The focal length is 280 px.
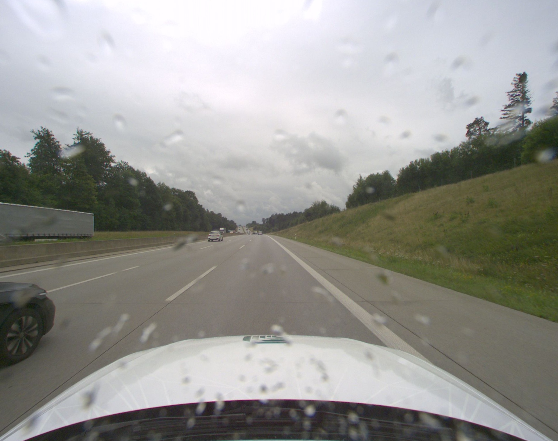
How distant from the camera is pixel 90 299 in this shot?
6.11 metres

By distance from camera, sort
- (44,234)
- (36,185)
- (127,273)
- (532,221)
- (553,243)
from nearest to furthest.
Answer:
(127,273), (553,243), (532,221), (44,234), (36,185)

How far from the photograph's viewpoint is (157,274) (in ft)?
32.3

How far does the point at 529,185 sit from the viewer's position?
66.2ft

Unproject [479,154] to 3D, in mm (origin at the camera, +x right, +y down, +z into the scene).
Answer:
(31400, -10303, 46849)

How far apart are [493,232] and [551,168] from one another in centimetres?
1161

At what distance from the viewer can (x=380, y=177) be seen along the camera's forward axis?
75.8m

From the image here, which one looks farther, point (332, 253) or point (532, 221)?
point (332, 253)

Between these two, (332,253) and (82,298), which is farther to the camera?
(332,253)

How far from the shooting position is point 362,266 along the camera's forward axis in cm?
1183

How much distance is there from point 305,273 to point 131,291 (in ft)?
18.1

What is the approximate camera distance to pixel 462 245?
14.9 meters

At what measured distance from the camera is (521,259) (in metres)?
10.8

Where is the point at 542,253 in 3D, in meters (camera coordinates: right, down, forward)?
(9.22, 1.17, 10.50)

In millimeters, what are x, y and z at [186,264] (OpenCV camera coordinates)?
(-4285, 2007, 12618)

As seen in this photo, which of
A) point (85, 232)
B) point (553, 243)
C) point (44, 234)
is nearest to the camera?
point (553, 243)

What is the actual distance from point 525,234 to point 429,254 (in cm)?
426

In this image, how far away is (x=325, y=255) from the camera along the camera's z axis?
17222 mm

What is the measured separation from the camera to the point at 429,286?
7.50 m

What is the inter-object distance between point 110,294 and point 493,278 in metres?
12.2

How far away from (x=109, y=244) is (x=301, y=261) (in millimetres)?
14941

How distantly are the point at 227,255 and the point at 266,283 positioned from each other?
33.3 ft
